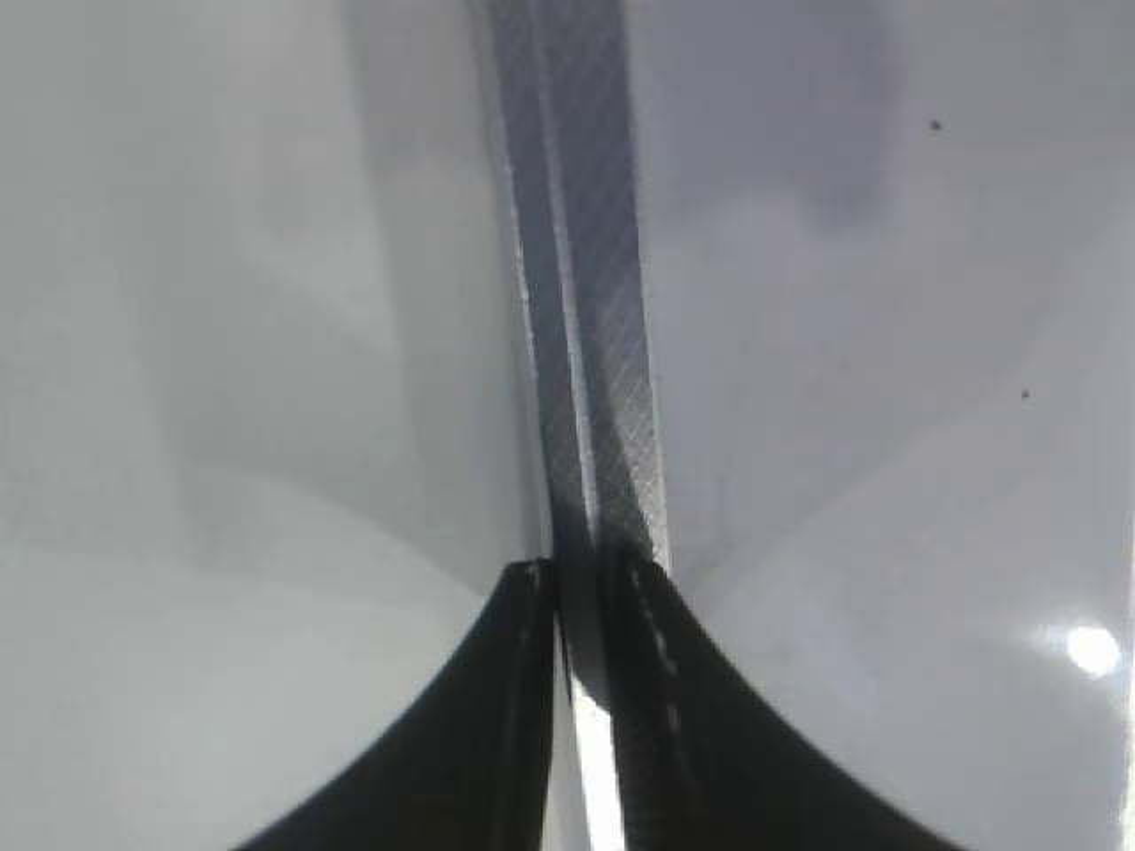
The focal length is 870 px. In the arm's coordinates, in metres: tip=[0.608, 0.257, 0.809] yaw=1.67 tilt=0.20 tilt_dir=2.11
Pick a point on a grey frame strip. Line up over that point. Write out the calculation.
Grey frame strip: pixel (594, 266)
Going straight down, the gripper lands at: (581, 618)
Offset right in the image ≈ 0.001 m
Offset up in the image ≈ 0.049 m
Image right, in the arm's axes = (cos(yaw), sin(yaw)) = (cos(1.67), sin(1.67)) = (-0.099, 0.995)
Image up, in the arm's axes = (-sin(yaw), cos(yaw)) = (-0.995, -0.099)
Move = offset right × image right + offset up × image up = 0.001 × (-0.099, 0.995) + 0.049 × (-0.995, -0.099) = (-0.049, -0.004) m
Target = tip + move = (0.608, 0.257) + (-0.049, -0.004) = (0.559, 0.253) m
Length of the move = √((-0.049)² + (-0.004)²) = 0.049 m
Lined up already (within 0.02 m)? 0.049 ≥ 0.02, so no
